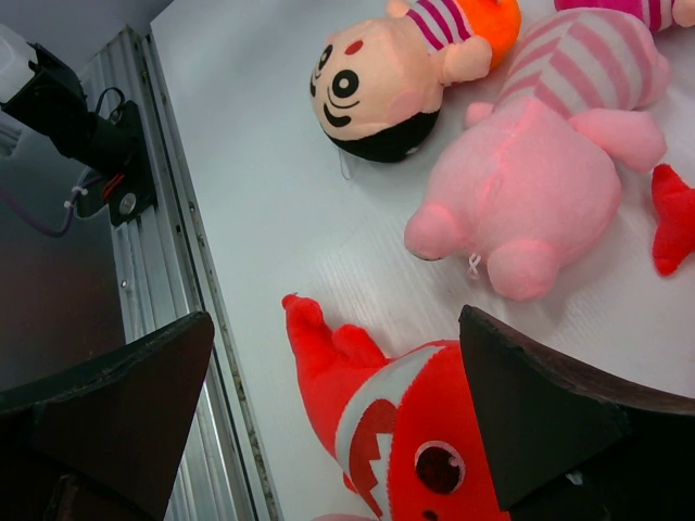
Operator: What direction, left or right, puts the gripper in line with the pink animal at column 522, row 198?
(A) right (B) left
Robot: (A) right
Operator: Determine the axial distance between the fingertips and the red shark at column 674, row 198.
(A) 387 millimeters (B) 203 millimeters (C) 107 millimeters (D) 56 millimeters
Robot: (C) 107 millimeters
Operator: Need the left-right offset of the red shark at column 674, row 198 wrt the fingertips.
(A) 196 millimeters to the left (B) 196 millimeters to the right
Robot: (B) 196 millimeters to the right
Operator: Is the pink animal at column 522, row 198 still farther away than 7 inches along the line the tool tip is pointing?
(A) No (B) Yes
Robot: (A) No
